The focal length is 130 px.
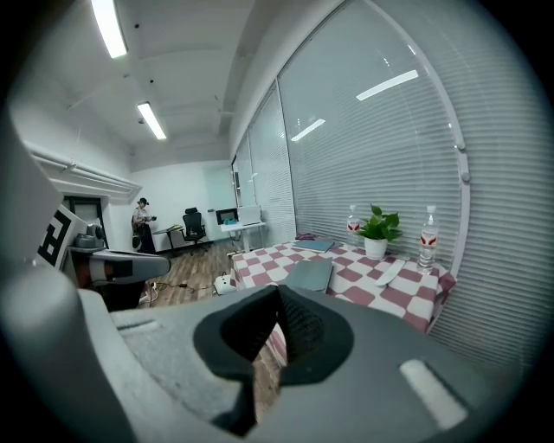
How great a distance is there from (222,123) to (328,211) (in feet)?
12.899

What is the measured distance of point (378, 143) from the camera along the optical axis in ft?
1.512

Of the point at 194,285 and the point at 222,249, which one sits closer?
the point at 194,285

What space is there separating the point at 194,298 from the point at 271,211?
59.89 inches

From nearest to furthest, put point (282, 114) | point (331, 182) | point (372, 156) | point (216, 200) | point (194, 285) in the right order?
point (372, 156) < point (331, 182) < point (282, 114) < point (194, 285) < point (216, 200)

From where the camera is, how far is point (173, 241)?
122.47 inches

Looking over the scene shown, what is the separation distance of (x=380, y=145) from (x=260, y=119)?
5.372ft

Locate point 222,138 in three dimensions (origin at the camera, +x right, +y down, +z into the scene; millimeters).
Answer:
(-1744, -2661, 3506)

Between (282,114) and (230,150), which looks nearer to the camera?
(282,114)

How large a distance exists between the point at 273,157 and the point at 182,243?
3514 mm

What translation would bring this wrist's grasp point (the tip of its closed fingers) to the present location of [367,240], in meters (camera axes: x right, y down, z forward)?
(0.386, 0.025, 0.380)

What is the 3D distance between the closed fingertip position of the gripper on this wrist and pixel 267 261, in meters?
0.538

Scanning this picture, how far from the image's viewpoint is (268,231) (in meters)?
1.871

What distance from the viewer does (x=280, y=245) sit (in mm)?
854

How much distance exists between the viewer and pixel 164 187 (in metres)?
2.956

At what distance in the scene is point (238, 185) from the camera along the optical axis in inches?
138.45

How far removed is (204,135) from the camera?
3273mm

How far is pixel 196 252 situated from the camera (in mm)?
3112

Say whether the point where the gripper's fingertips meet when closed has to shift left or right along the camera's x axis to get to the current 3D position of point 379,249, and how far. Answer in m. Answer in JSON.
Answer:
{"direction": "right", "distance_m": 0.426}

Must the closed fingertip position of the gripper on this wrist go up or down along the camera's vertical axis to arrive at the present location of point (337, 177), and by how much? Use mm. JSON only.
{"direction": "up", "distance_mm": 324}

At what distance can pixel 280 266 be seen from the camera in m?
0.558

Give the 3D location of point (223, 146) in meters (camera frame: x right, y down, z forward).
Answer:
(-1.674, -2.366, 3.566)

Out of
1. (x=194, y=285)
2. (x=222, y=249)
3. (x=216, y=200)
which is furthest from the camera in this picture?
(x=216, y=200)

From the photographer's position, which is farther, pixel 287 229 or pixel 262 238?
pixel 262 238

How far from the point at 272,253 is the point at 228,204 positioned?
344.7 cm

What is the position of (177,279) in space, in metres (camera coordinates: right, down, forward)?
(-1.708, 0.974, 1.794)

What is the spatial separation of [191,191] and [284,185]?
3.307m
